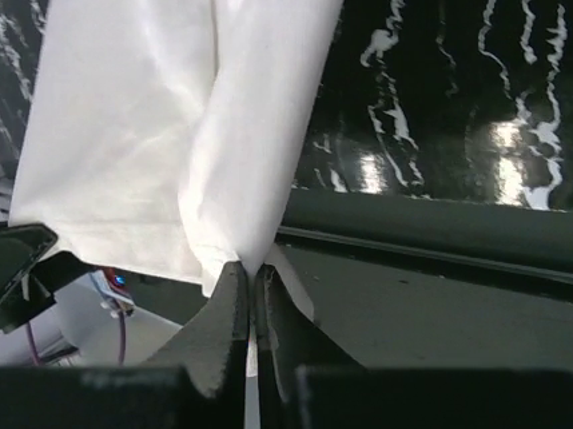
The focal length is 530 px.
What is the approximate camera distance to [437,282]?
0.921 feet

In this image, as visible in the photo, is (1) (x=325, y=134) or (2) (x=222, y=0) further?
(1) (x=325, y=134)

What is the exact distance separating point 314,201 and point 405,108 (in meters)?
0.09

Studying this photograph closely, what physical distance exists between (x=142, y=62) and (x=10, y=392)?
270 mm

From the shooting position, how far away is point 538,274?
244 millimetres

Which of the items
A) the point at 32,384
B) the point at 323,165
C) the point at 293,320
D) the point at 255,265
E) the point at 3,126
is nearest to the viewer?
the point at 32,384

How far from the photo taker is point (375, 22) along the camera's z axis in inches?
9.25

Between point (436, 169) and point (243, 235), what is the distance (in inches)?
5.45

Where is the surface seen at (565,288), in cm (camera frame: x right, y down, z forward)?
(12.4, 3.3, 23.9)

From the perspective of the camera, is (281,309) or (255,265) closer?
(281,309)

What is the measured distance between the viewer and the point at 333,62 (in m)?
0.26

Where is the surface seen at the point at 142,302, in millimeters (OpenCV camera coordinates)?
(-156, 95, 557)

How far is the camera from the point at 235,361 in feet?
0.27

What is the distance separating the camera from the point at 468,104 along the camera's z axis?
225 millimetres

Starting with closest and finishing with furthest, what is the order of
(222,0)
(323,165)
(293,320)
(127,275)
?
(293,320) < (222,0) < (323,165) < (127,275)

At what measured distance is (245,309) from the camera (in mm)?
107

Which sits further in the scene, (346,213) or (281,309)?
(346,213)

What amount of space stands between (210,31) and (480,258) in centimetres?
17.5

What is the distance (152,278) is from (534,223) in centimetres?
37.2

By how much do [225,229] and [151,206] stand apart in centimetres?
13.8

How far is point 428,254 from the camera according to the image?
28.0 centimetres

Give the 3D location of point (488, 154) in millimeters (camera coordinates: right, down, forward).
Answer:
(87, -26, 230)

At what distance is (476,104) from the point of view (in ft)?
0.73
